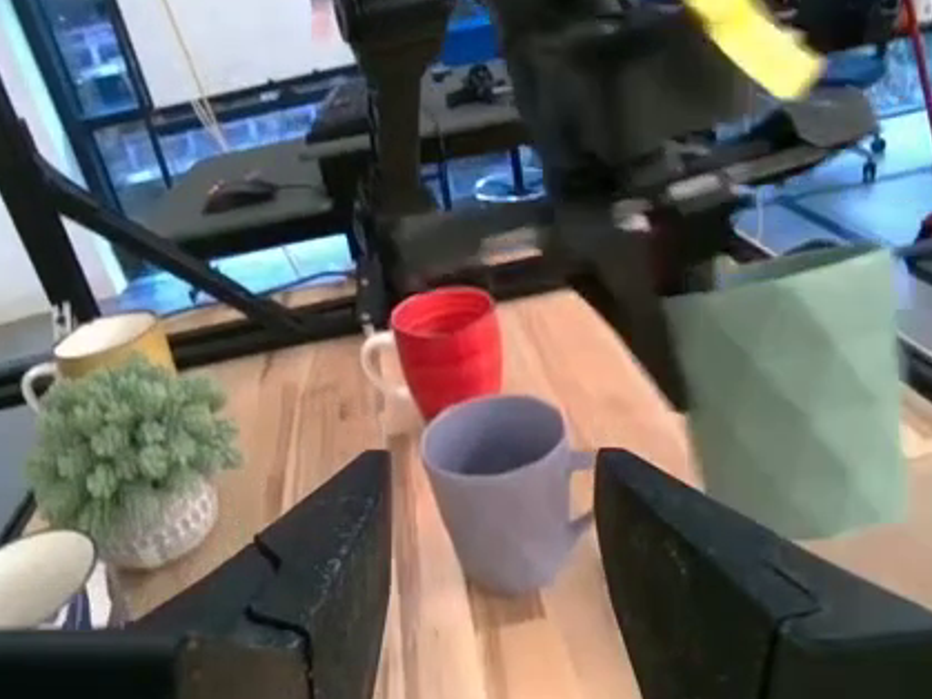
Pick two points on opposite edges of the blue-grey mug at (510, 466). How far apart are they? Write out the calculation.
Actual span: about 11.9 cm
Opposite edges: (488, 399), (549, 582)
Span in pixels = sqrt((549 - 488)^2 + (582 - 399)^2) = 193 px
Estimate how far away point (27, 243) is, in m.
0.749
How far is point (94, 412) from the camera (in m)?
0.477
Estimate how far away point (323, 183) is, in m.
1.168
